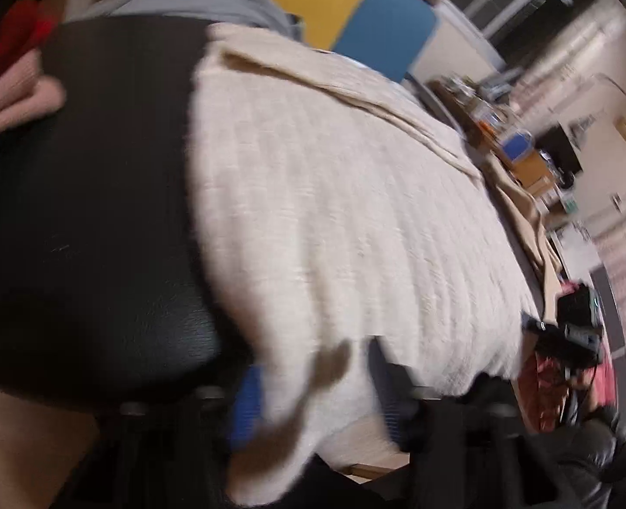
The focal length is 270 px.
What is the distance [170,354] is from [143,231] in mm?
62

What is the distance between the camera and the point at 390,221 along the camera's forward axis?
18.5 cm

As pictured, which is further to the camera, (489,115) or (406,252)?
(489,115)

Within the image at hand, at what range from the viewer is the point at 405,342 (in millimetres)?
143

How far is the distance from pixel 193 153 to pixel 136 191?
4.4cm

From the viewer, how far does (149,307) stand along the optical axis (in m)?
0.10

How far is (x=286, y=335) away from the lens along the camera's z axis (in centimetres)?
10.9

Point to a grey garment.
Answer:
(201, 5)

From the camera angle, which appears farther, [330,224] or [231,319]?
[330,224]

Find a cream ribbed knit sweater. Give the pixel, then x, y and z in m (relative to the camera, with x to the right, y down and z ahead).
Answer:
[344, 205], at (0.020, -0.031, 0.170)

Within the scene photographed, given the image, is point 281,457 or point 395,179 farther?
point 395,179

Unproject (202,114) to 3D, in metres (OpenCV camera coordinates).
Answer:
(-0.079, -0.101, 0.163)

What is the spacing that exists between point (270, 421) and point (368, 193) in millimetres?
159

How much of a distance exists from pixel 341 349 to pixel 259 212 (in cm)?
8.1

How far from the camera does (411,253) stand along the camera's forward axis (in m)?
0.18

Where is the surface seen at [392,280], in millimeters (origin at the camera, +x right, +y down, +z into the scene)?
(48, 15, 155)

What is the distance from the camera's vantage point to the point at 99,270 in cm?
9.4

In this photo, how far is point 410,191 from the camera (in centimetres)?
22.9

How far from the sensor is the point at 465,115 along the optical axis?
3.575 ft
